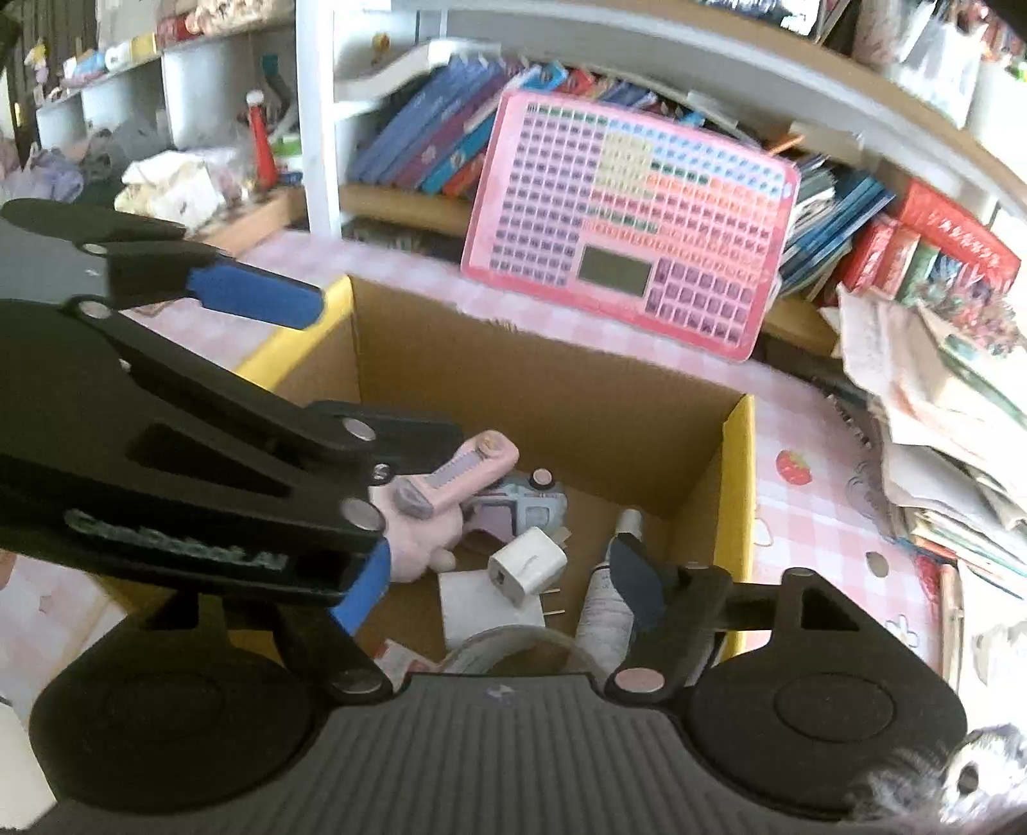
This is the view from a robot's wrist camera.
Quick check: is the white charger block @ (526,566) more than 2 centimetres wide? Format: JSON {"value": true}
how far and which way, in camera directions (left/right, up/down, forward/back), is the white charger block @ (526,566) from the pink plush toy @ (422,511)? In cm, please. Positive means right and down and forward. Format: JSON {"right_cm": 4.9, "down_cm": 2.5, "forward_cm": -0.8}
